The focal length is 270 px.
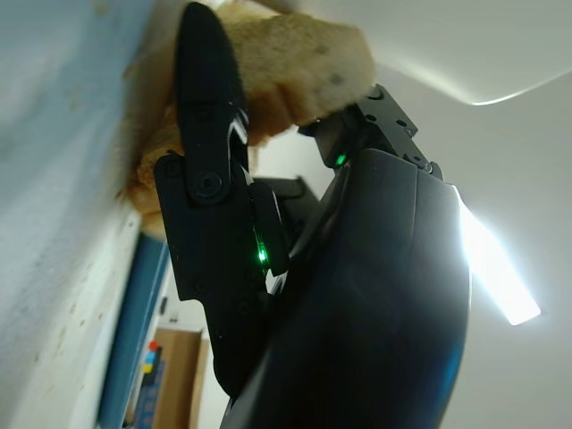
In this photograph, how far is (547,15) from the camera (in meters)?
0.098

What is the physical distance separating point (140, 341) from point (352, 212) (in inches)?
6.83

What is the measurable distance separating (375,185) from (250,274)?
0.041m

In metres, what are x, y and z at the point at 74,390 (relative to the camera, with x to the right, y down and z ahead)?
(-0.083, 0.073, 0.107)

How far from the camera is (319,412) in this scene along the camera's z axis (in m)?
0.053

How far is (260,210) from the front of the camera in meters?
0.080

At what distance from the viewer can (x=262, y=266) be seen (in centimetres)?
7.6

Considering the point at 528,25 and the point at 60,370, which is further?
the point at 528,25

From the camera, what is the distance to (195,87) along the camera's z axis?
78mm

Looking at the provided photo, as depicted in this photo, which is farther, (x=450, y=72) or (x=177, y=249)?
(x=450, y=72)

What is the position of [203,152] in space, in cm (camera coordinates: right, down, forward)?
(-2.1, -1.7, 7.6)

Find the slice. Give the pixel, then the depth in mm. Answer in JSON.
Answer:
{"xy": [294, 62], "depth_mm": 97}

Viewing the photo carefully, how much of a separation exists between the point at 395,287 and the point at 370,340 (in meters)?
0.013

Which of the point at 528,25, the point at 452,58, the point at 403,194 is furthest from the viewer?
the point at 452,58

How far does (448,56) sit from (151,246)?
188 millimetres

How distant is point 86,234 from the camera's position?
0.074 metres

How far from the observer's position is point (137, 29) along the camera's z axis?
2.51 inches

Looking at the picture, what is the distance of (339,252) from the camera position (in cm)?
6.1
